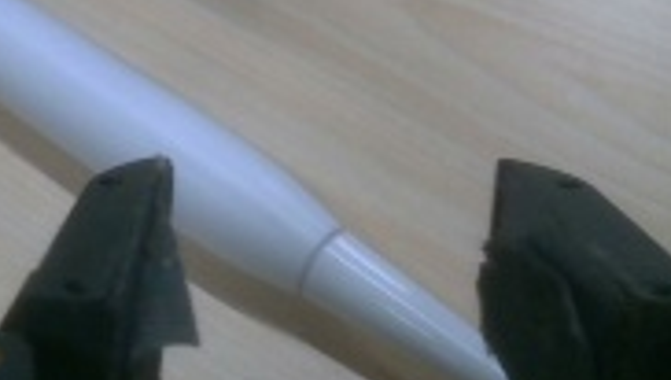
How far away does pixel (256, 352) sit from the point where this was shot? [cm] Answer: 16.3 centimetres
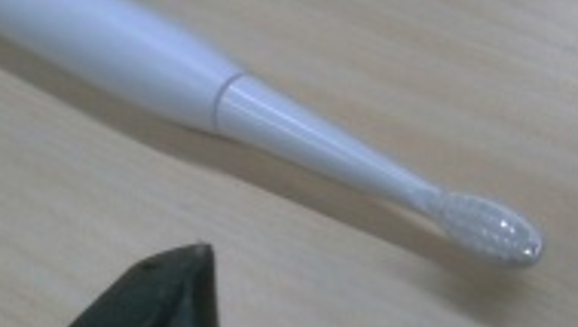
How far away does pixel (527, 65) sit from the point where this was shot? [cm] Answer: 18.0 centimetres
